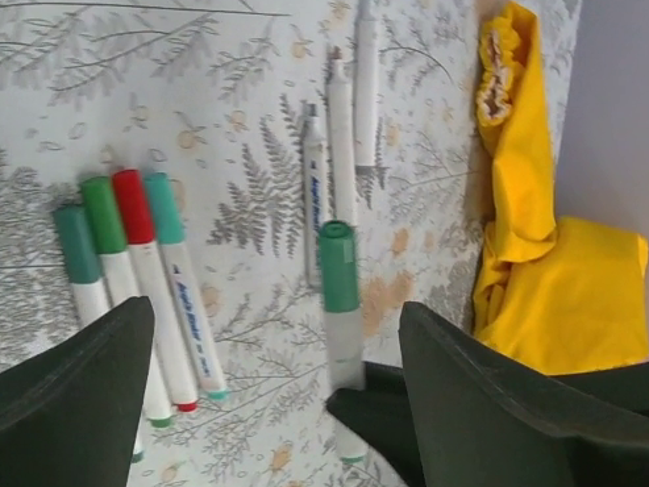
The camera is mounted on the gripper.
In this image, the depth of the surface at (x=233, y=104) is roughly 27 cm.
The extra depth of the surface at (x=595, y=167) over the surface at (x=519, y=94) is 23 cm.
In camera coordinates, the surface at (x=338, y=329) has a depth of 19 cm.
The surface at (x=417, y=284) sits 46 cm from the camera.
